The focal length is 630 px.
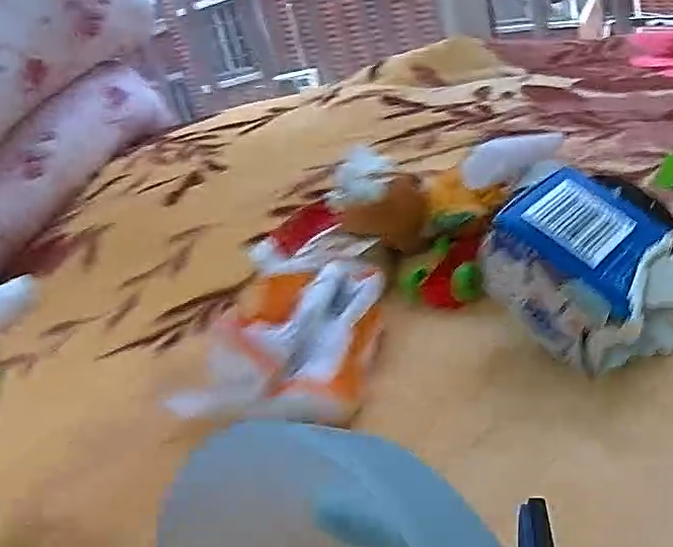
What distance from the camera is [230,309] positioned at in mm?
402

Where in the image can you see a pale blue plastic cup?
[318, 534]

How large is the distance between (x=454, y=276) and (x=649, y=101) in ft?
1.024

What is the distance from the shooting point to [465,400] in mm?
258

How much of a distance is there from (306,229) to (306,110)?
344mm

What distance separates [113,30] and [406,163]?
509mm

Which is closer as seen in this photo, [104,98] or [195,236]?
[195,236]

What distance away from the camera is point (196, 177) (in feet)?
2.082

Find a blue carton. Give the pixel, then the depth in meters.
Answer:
(576, 263), 0.234 meters

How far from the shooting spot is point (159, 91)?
94.1 cm

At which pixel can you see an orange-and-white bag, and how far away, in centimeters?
(303, 340), 26.9 centimeters

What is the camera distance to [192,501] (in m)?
0.101

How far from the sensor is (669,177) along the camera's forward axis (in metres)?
0.321

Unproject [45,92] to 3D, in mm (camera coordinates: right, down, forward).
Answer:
(-366, -228, 687)

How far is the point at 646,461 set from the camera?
0.192 metres

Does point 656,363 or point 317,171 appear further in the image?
point 317,171

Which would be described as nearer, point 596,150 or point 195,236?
point 596,150

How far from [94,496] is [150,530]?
0.162 feet

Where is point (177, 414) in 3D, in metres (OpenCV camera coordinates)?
(-0.081, 0.067, 0.301)

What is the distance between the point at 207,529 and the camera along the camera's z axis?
10.0cm
